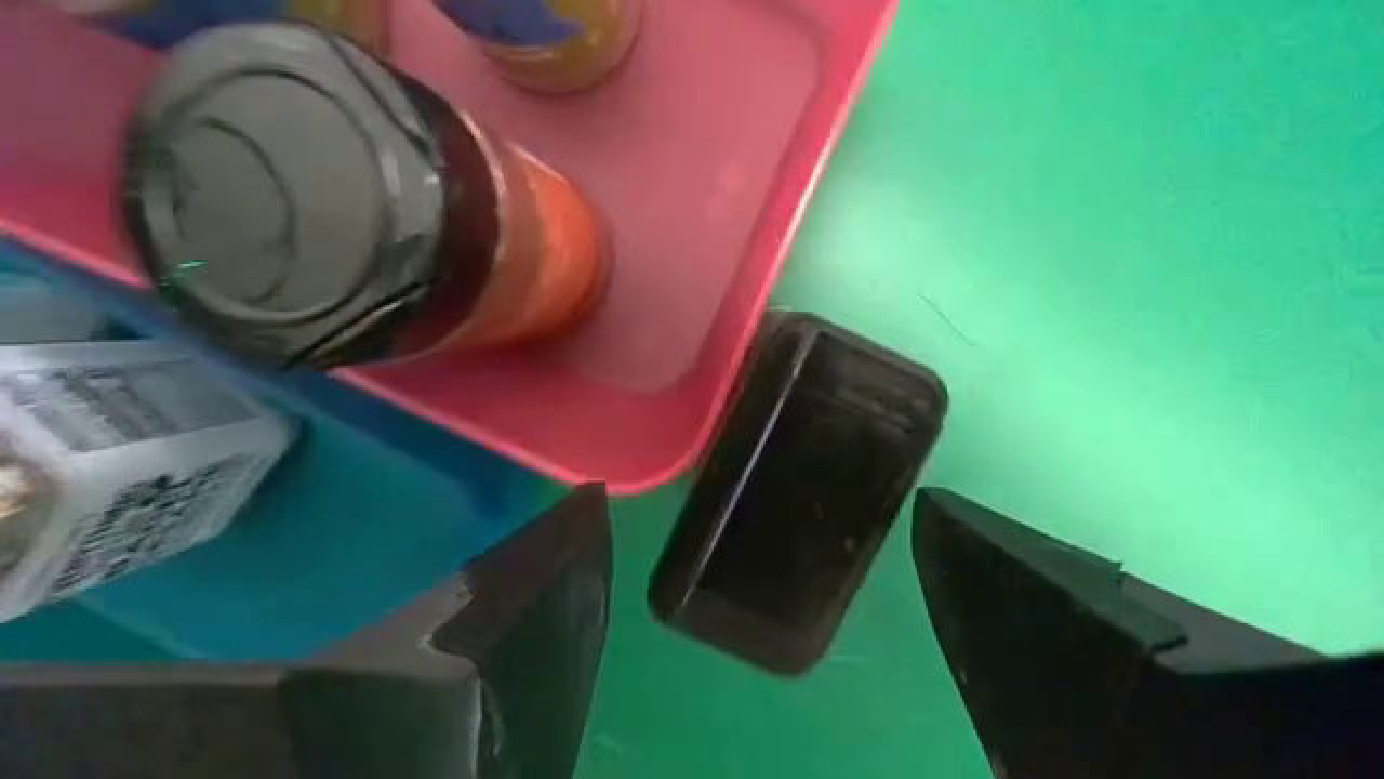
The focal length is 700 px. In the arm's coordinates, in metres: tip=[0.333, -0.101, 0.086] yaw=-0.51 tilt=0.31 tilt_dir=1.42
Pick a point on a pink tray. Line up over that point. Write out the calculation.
Pink tray: pixel (695, 143)
Spot straight below the gripper: (767, 504)
Gap right in the image ≈ -0.022 m
Gap up in the image ≈ 0.080 m
Image right, in the arm's axes = (cos(yaw), sin(yaw)) = (cos(-0.51), sin(-0.51)) = (0.873, -0.488)
Image up, in the arm's axes = (-sin(yaw), cos(yaw)) = (0.488, 0.873)
Move = gap right × image right + gap up × image up = -0.022 × (0.873, -0.488) + 0.080 × (0.488, 0.873) = (0.020, 0.081) m
Goal = tip + move = (0.333, -0.101) + (0.020, 0.081) = (0.353, -0.020) m
Distance to move = √(0.020² + 0.081²) = 0.083 m
Lined up to begin with (within 0.02 m)? 0.083 ≥ 0.02, so no
